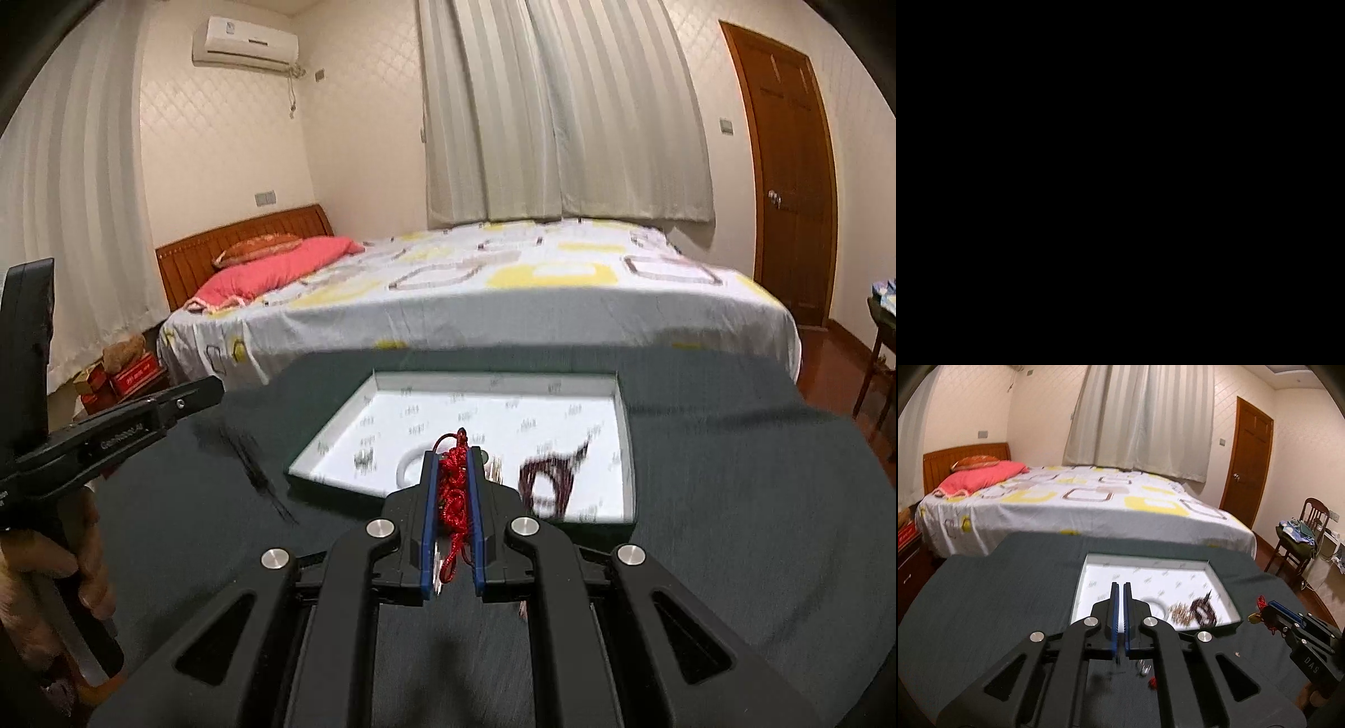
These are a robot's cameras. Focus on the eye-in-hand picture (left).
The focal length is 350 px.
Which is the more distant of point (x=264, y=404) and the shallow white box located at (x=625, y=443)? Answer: point (x=264, y=404)
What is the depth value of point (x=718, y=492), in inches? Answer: 9.0
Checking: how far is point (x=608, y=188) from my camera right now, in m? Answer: 1.497
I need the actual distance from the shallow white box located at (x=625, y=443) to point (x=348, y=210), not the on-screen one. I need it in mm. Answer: 2375
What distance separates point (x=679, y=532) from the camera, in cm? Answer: 21.1
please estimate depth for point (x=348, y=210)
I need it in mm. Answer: 2126
